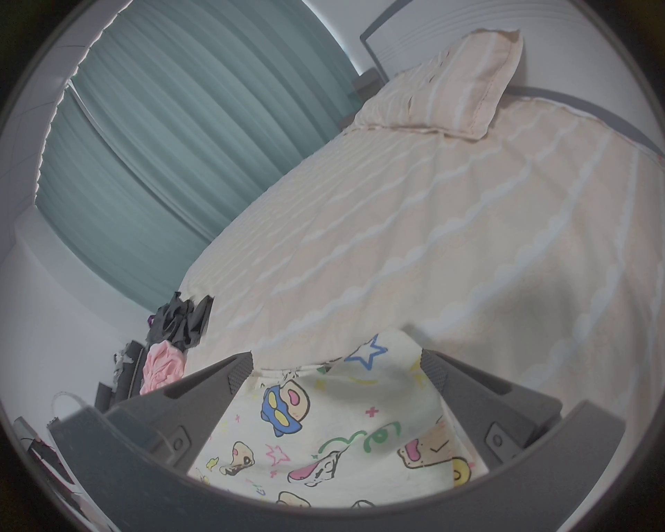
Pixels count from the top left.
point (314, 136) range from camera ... 1148 mm.
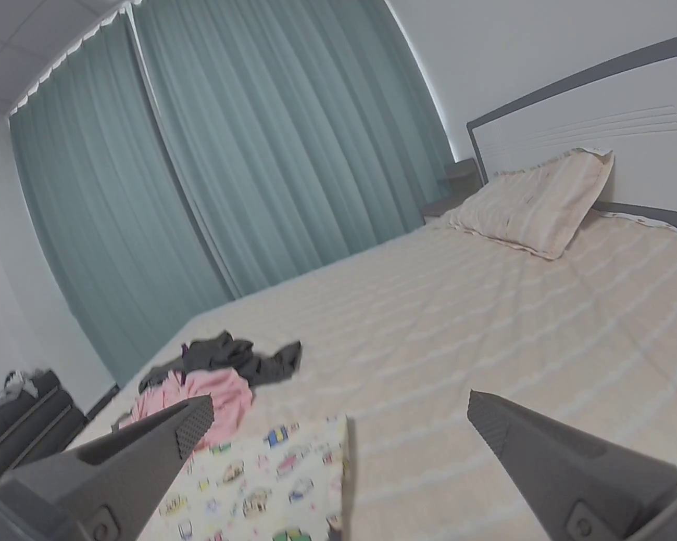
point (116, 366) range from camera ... 1880 mm.
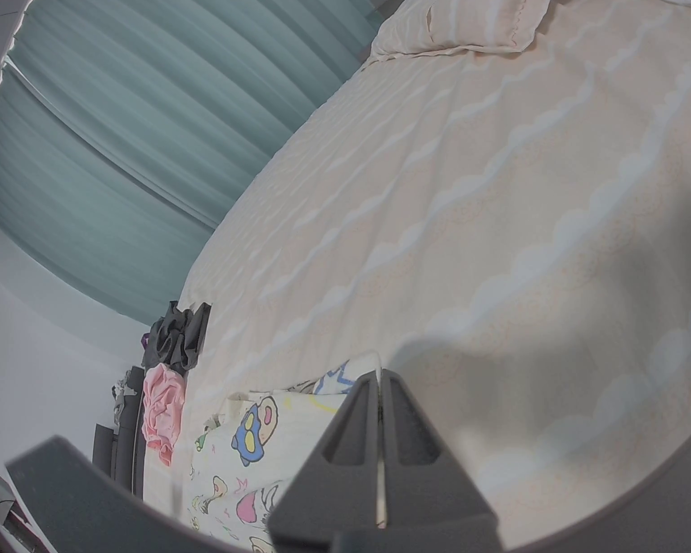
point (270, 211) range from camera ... 495 mm.
